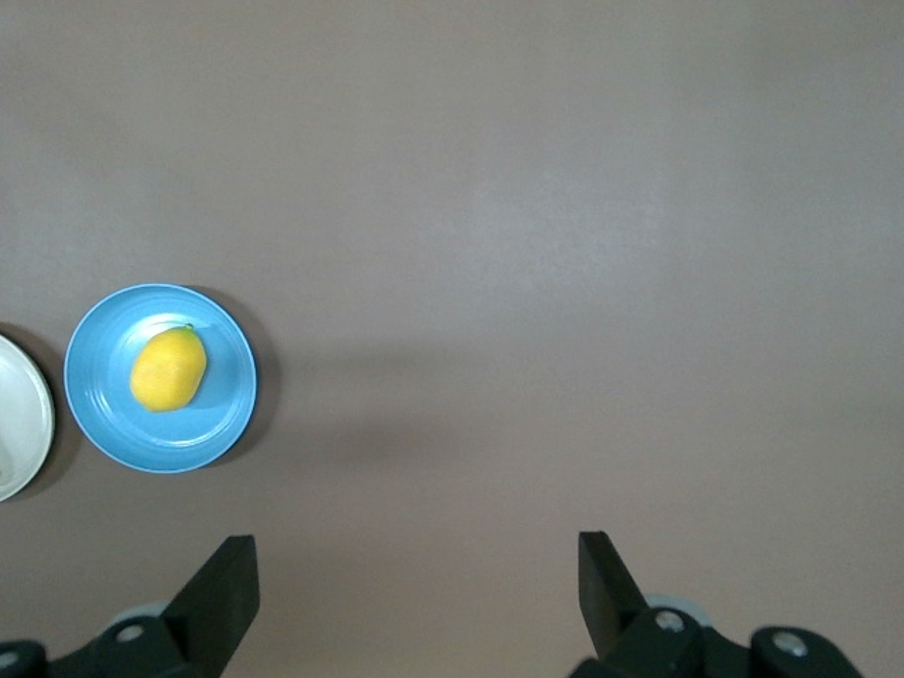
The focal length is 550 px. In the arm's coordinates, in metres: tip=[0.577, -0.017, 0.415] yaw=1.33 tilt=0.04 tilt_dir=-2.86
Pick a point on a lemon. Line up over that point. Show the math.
Lemon: pixel (171, 363)
Spot straight below the gripper: (449, 365)
Gap right in the picture ~ -0.265 m
Gap up in the picture ~ 0.012 m
Picture right, in the arm's axes = (cos(yaw), sin(yaw)) = (cos(1.33), sin(1.33)) = (0.238, 0.971)
Picture up, in the arm's axes = (-sin(yaw), cos(yaw)) = (-0.971, 0.238)
Move = gap right * picture right + gap up * picture up = -0.265 * (0.238, 0.971) + 0.012 * (-0.971, 0.238) = (-0.075, -0.254) m
Target = tip + move = (0.577, -0.017) + (-0.075, -0.254) = (0.502, -0.271) m
Length of the move = sqrt((-0.075)**2 + (-0.254)**2) = 0.265 m
Lined up to begin with (within 0.02 m)? 0.265 >= 0.02, so no
